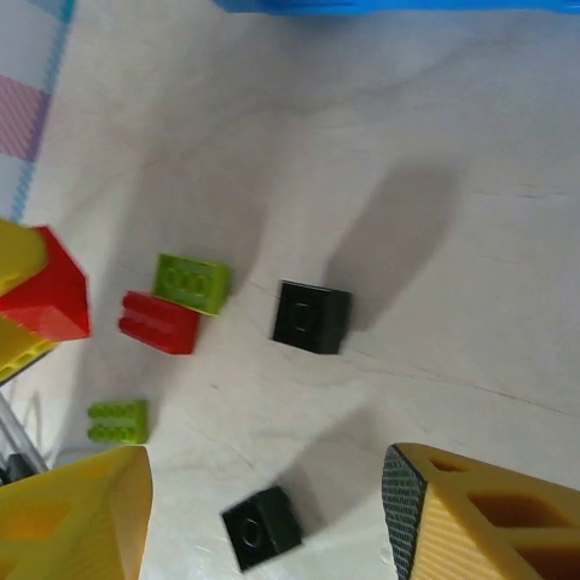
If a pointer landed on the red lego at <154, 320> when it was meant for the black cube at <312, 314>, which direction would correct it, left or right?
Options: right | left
right
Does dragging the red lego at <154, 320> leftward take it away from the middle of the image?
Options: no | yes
yes
